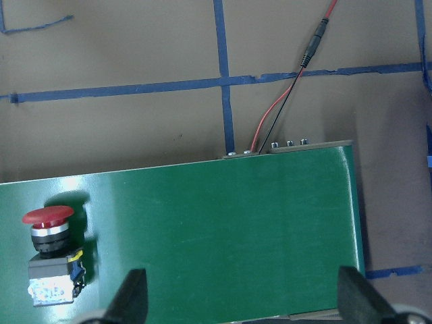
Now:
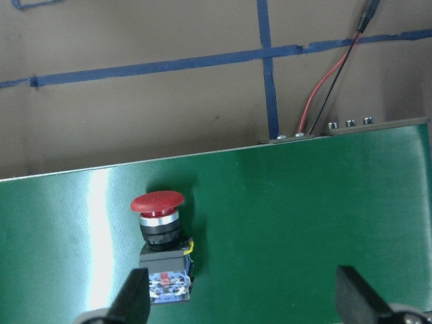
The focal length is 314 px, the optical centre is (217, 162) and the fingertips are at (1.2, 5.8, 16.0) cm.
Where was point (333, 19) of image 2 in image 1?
[281, 55]
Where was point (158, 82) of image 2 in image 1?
[129, 103]
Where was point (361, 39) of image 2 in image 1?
[304, 73]
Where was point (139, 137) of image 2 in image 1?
[110, 151]
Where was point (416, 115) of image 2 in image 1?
[347, 138]
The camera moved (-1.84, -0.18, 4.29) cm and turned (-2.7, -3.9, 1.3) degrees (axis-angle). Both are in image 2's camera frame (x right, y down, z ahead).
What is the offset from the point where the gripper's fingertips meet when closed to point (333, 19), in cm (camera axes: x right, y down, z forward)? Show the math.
In image 1: (281, 55)
Lens distortion: small
Without the rotation = (281, 55) rotated by (2.7, 3.9, -1.3) degrees = (302, 35)
Shift in x = 302 − 333 = -31 px
Pixels from centre = 302 − 217 = 85 px
Depth = (focal length × move right − pixels from centre × move ahead) ÷ shift = (314 × (-1.84) − 85 × 4.29) ÷ (-31) = (-577.76 − 364.65) ÷ (-31) = -942.41 ÷ (-31) = 30.4 cm
Right of the camera = (x − centre x) × depth ÷ focal length = (333 − 217) × 30.4 ÷ 314 = 11.2 cm
Down from the camera = (y − centre y) × depth ÷ focal length = (19 − 162) × 30.4 ÷ 314 = -13.8 cm
Offset = (right, down, depth) − fingertips = (11.2, -13.8, 30.4) − (1.2, 5.8, 16.0) = (10.0, -19.6, 14.4) cm
Would the fingertips close on that exact spot? no
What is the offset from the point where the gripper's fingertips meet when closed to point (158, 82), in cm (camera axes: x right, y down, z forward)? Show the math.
In image 1: (129, 103)
Lens distortion: small
Without the rotation = (129, 103) rotated by (2.7, 3.9, -1.3) degrees = (149, 90)
Shift in x = 149 − 158 = -9 px, too small to triangulate
Estimated depth ≈ 31.3 cm
Right of the camera = (x − centre x) × depth ÷ focal length = (158 − 217) × 31.3 ÷ 314 = -5.9 cm
Down from the camera = (y − centre y) × depth ÷ focal length = (82 − 162) × 31.3 ÷ 314 = -8.0 cm
Offset = (right, down, depth) − fingertips = (-5.9, -8.0, 31.3) − (1.2, 5.8, 16.0) = (-7.1, -13.8, 15.3) cm
Would the fingertips close on that exact spot? no
